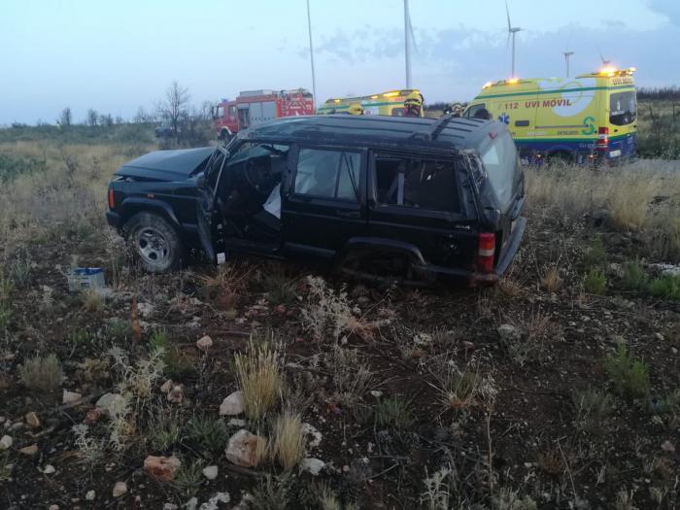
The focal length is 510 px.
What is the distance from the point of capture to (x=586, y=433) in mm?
3229

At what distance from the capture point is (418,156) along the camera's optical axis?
4.55m

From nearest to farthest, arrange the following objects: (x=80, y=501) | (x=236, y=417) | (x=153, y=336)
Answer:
(x=80, y=501) → (x=236, y=417) → (x=153, y=336)

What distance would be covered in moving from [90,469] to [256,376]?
110cm

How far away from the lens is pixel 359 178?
4746 millimetres

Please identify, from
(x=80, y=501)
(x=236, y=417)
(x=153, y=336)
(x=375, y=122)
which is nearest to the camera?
(x=80, y=501)

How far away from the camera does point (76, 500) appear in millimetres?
2732

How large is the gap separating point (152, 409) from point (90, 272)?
2.70m

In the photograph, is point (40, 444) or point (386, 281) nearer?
point (40, 444)

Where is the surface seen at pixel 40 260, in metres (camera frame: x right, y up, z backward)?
(-3.93, -0.08, -6.72)

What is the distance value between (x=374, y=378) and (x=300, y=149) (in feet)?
7.78

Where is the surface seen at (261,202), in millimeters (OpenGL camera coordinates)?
(-872, 585, -5711)

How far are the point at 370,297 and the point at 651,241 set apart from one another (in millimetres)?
4038

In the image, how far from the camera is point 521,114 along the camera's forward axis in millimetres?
14750

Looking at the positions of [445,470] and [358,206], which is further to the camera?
[358,206]

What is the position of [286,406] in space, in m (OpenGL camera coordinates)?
(-0.36, -1.02, -3.44)

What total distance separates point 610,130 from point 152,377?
43.7 ft

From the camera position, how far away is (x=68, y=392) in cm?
357

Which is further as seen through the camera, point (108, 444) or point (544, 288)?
point (544, 288)

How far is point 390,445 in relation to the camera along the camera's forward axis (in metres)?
3.18

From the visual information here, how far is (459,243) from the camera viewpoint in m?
4.48

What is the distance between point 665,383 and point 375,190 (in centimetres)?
272

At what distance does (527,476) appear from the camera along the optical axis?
2.84 meters
